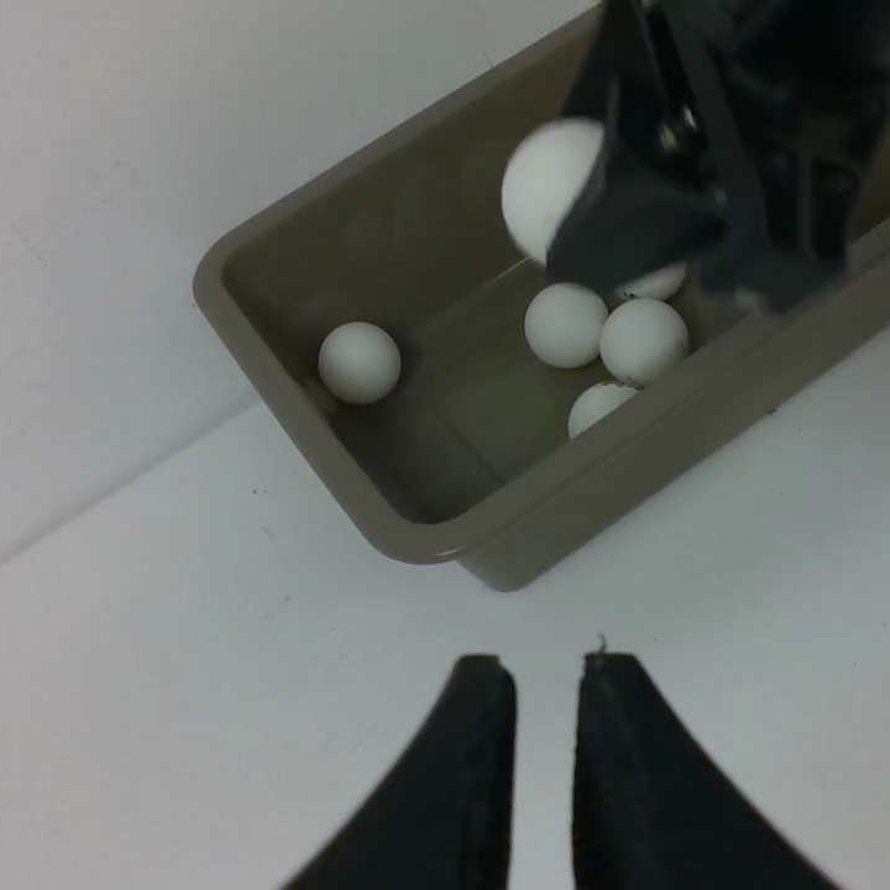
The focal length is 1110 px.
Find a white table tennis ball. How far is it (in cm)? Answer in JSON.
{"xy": [359, 356], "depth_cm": 52.7}
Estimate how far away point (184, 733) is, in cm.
46.7
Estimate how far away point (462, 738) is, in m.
0.095
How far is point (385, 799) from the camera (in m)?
0.086
